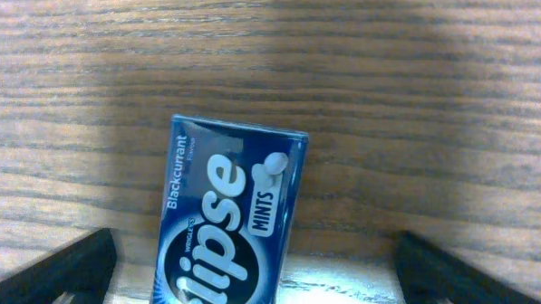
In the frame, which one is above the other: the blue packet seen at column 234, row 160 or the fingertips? the blue packet seen at column 234, row 160
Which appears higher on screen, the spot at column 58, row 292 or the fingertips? the fingertips
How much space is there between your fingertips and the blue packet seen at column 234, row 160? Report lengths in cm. ~3 cm
